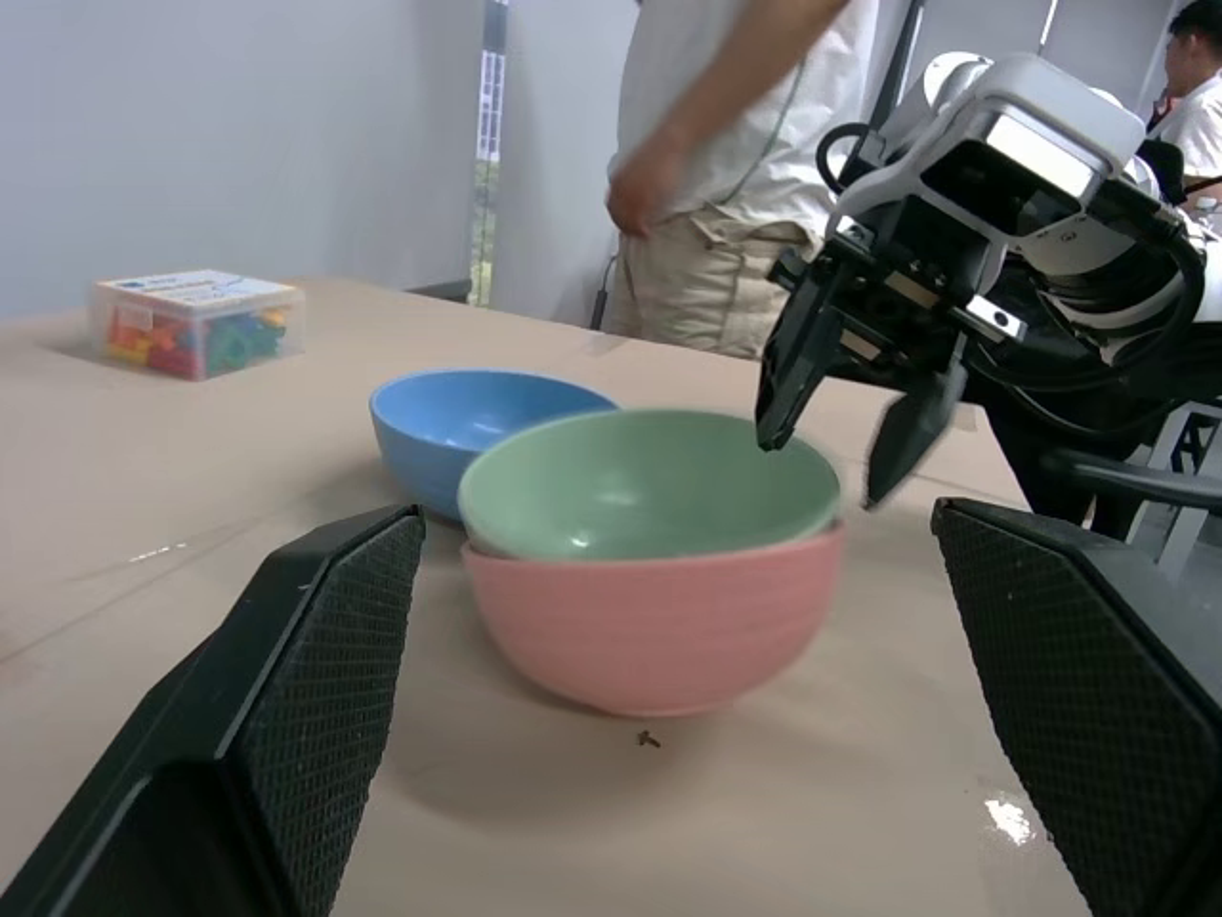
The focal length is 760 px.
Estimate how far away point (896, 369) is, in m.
0.292
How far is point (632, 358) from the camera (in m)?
0.830
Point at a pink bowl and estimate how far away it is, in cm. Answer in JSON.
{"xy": [631, 639], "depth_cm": 21.5}
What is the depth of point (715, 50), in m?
0.912
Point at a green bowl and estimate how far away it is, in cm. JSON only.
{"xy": [625, 486], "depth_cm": 33.9}
